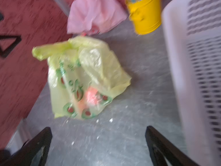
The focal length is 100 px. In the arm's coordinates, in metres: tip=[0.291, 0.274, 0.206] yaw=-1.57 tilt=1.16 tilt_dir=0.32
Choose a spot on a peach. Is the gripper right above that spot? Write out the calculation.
Peach: pixel (92, 94)
Spot straight below the gripper: (144, 142)
Gap right in the image ~ -0.097 m
Gap up in the image ~ 0.107 m
Image right, in the arm's axes = (cos(yaw), sin(yaw)) = (cos(-1.57), sin(-1.57)) = (0.001, -1.000)
Image up, in the arm's axes = (-sin(yaw), cos(yaw)) = (1.000, 0.001)
Move = gap right * image right + gap up * image up = -0.097 * (0.001, -1.000) + 0.107 * (1.000, 0.001) = (0.107, 0.097) m
New position = tip + move = (0.291, 0.274) + (0.107, 0.097) = (0.398, 0.371) m
Distance to move = sqrt(0.107**2 + 0.097**2) = 0.144 m
Lined up (within 0.02 m)? 0.144 >= 0.02, so no
